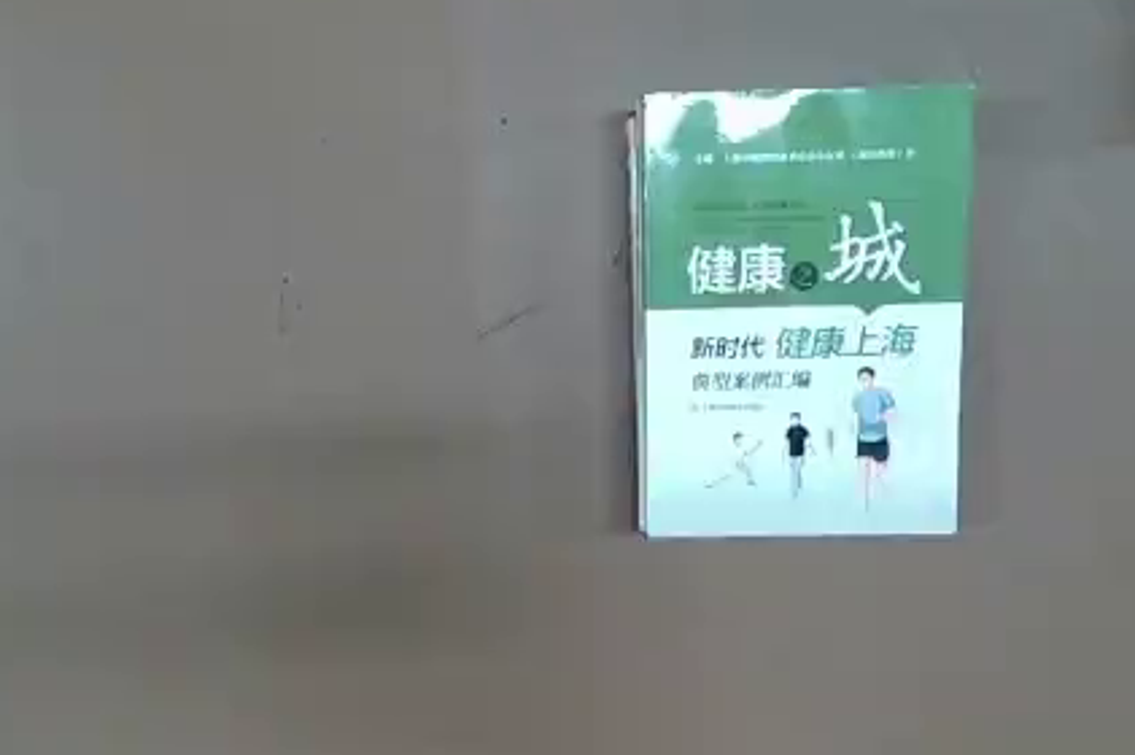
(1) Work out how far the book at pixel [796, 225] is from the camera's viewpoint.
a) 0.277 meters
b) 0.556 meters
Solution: b
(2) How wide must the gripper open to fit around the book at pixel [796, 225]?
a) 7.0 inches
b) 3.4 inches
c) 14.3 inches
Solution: a
